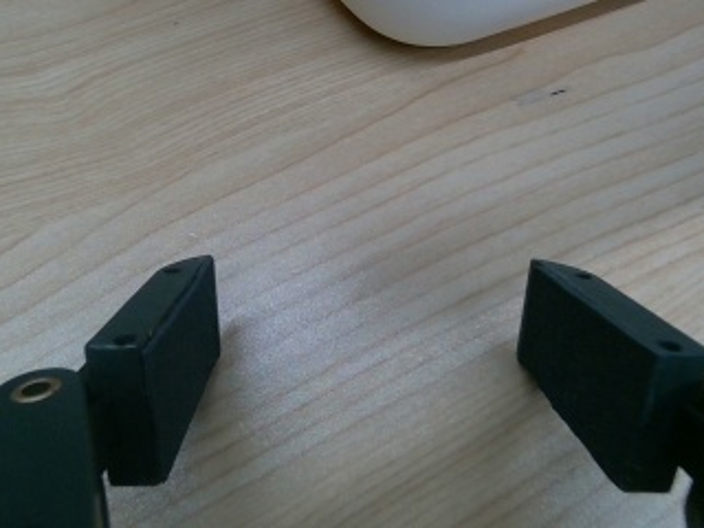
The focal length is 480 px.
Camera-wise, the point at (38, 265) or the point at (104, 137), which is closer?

the point at (38, 265)

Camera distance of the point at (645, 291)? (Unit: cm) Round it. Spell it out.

twelve centimetres

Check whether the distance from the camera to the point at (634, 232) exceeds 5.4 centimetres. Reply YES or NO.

YES

